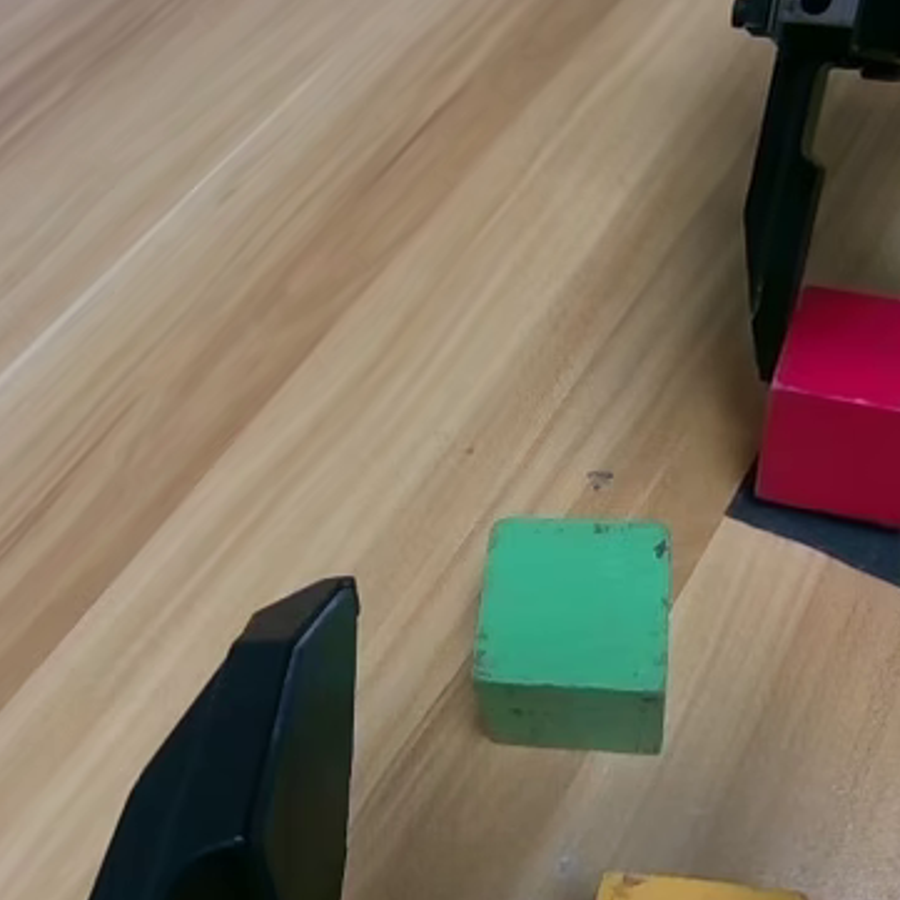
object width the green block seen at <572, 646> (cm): 4.0
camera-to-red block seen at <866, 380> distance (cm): 22.6
